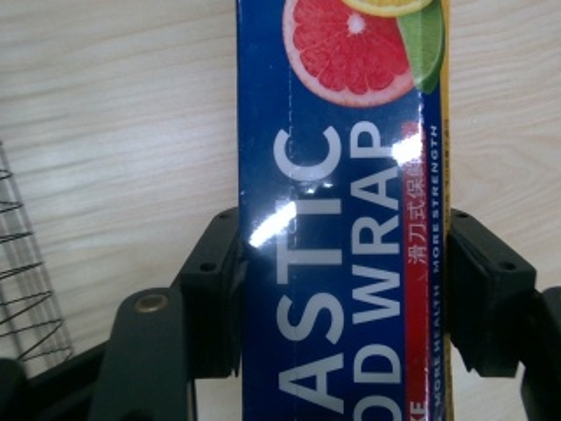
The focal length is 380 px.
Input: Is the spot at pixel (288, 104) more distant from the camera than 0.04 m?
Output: yes
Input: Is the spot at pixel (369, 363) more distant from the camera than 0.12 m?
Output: no
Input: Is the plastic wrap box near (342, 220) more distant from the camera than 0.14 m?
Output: no
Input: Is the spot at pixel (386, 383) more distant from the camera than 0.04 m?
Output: yes
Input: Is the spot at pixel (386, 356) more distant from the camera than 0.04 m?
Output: yes
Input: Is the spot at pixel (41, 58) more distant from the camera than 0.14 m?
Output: yes
